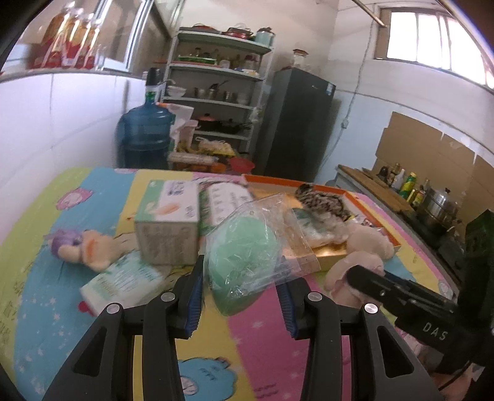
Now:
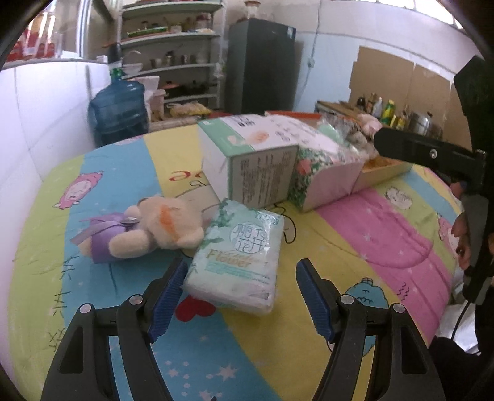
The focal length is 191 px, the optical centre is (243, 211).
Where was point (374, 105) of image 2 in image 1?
[395, 177]
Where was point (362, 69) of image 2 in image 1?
[391, 137]
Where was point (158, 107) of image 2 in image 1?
[187, 138]
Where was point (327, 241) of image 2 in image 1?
[207, 312]
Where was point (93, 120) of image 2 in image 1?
[121, 133]
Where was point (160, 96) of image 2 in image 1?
[191, 127]
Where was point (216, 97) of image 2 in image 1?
[247, 140]
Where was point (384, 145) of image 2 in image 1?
moved
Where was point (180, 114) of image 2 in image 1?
[205, 150]
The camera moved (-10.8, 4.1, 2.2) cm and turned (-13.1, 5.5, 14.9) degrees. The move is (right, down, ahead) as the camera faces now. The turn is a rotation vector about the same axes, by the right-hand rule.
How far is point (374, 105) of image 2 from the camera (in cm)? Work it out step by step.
Match in image 1: (395, 177)
Lens distortion: too large to triangulate
Estimated depth ≈ 110.9 cm
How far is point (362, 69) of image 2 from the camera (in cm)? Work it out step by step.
Match in image 1: (391, 137)
Lens distortion: too large to triangulate
Estimated depth ≈ 105.8 cm
